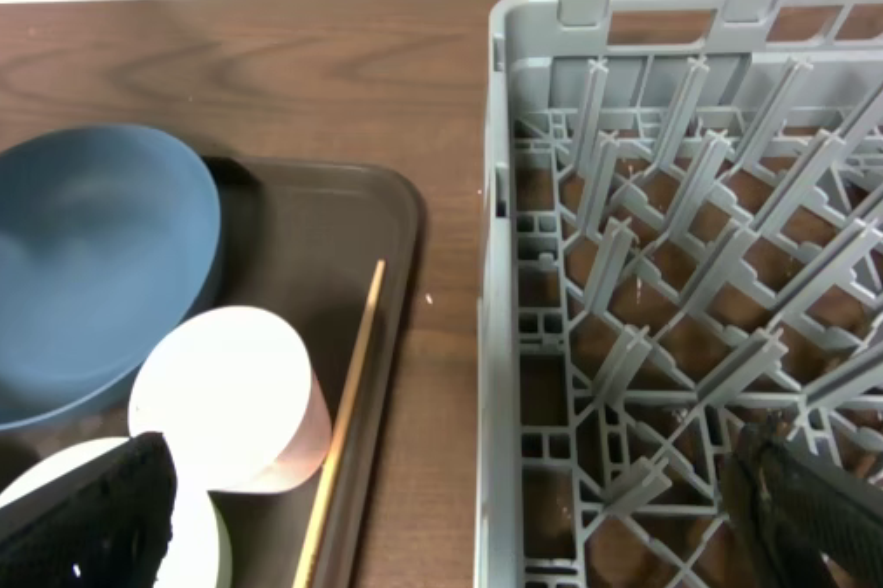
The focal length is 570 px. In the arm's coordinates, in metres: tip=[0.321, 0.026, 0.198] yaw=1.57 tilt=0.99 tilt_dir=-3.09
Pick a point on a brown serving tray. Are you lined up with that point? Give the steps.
Brown serving tray: pixel (318, 217)
Spot straight below the gripper: (476, 574)
Error right in the image ≈ -0.099 m
Error up in the image ≈ 0.212 m
Image right, in the arm's axes = (cos(yaw), sin(yaw)) = (cos(1.57), sin(1.57)) = (0.001, 1.000)
Image up, in the arm's axes = (-sin(yaw), cos(yaw)) = (-1.000, 0.001)
Move = error right × image right + error up × image up = -0.099 × (0.001, 1.000) + 0.212 × (-1.000, 0.001) = (-0.212, -0.099) m
Target = tip + move = (0.321, 0.026) + (-0.212, -0.099) = (0.109, -0.073) m
Length of the move = √((-0.212)² + (-0.099)²) = 0.234 m
Lined up (within 0.02 m)? 0.234 ≥ 0.02, so no
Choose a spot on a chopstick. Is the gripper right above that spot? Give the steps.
Chopstick: pixel (314, 526)
Spot straight below the gripper: (476, 574)
Error right in the image ≈ -0.079 m
Error up in the image ≈ 0.022 m
Image right, in the arm's axes = (cos(yaw), sin(yaw)) = (cos(1.57), sin(1.57)) = (0.001, 1.000)
Image up, in the arm's axes = (-sin(yaw), cos(yaw)) = (-1.000, 0.001)
Move = error right × image right + error up × image up = -0.079 × (0.001, 1.000) + 0.022 × (-1.000, 0.001) = (-0.022, -0.079) m
Target = tip + move = (0.321, 0.026) + (-0.022, -0.079) = (0.299, -0.053) m
Length of the move = √((-0.022)² + (-0.079)²) = 0.082 m
Lined up (within 0.02 m)? 0.082 ≥ 0.02, so no
